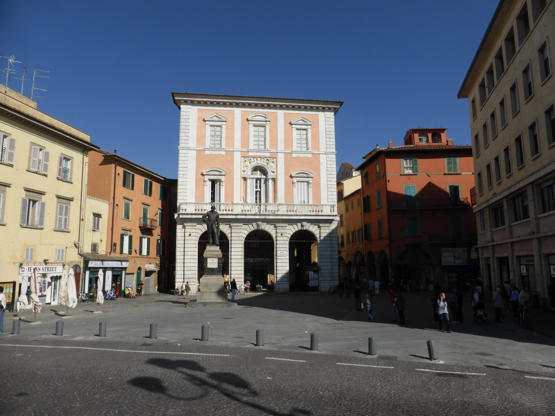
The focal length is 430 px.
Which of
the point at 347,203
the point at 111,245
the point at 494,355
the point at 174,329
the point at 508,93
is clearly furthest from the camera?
the point at 347,203

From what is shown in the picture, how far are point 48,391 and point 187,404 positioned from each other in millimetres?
2807

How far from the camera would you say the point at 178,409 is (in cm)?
724

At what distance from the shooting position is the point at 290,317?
2038cm

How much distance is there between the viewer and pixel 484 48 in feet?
91.5

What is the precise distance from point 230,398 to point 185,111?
1351 inches

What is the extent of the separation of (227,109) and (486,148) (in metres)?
22.2

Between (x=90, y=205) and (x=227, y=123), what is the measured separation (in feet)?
47.1

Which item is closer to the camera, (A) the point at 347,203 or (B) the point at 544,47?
(B) the point at 544,47

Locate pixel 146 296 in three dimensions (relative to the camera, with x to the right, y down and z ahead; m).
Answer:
(-11.25, 7.58, 36.56)

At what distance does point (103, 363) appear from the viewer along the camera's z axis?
10.5 metres

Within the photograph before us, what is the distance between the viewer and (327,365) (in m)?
10.7

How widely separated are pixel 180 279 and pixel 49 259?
38.9ft

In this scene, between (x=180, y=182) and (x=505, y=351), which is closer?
(x=505, y=351)

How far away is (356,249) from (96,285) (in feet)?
101

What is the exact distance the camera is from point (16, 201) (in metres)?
24.7

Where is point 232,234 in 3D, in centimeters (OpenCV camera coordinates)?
(-396, 230, 3734)

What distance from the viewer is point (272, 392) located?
26.9ft

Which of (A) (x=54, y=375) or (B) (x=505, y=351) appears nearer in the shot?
(A) (x=54, y=375)

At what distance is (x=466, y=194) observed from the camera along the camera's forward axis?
4169 cm

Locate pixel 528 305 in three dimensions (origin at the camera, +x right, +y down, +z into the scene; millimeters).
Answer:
(10422, 4067, 17766)

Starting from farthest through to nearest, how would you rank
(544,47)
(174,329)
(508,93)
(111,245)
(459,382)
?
(111,245) > (508,93) > (544,47) > (174,329) > (459,382)

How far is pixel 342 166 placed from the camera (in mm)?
69938
